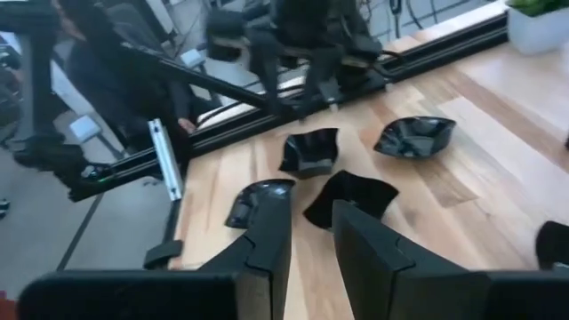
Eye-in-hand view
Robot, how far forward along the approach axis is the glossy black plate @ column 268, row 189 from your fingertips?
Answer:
11 inches in the pointing direction.
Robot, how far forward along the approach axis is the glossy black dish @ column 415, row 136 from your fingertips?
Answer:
11 inches in the pointing direction.
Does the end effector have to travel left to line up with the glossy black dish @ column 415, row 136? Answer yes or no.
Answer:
No
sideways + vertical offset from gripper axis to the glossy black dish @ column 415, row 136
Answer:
To line the gripper up with the glossy black dish @ column 415, row 136 in its own frame, it should move 6 inches right and 2 inches down.
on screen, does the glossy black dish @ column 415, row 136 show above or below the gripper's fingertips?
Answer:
The glossy black dish @ column 415, row 136 appears above the gripper's fingertips in the image.
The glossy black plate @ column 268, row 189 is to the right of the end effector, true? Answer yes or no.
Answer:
No
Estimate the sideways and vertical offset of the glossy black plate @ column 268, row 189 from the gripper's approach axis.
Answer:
You'd move 1 inch to the left and 5 inches down.
